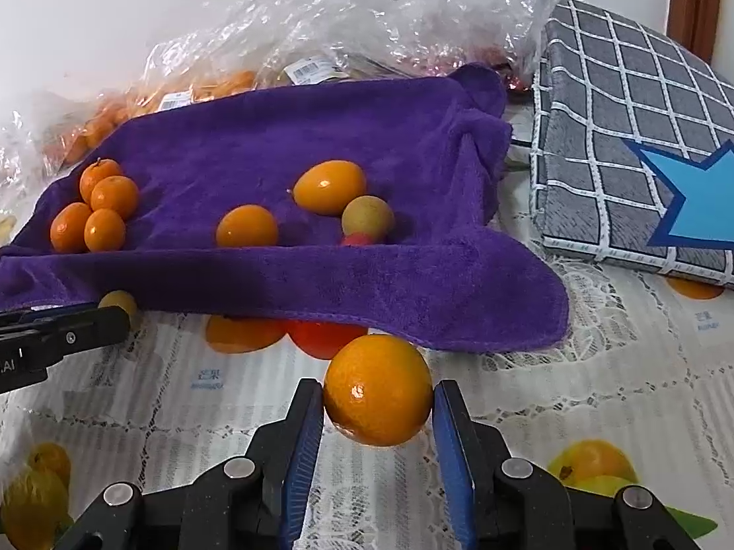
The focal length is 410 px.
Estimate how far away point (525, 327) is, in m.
0.158
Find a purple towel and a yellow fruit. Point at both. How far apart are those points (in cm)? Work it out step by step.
Purple towel: at (448, 283), depth ~ 15.4 cm
Yellow fruit: at (378, 381), depth ~ 11.2 cm
Offset in the image plane ~ 3.9 cm
Depth offset = 15.4 - 11.2 = 4.2 cm
Total distance = sqrt(offset in the image plane**2 + depth offset**2) = sqrt(3.9**2 + 4.2**2) = 5.7 cm
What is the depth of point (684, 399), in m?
0.136
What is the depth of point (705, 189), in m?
0.197
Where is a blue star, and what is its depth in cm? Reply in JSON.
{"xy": [720, 208], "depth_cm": 18.3}
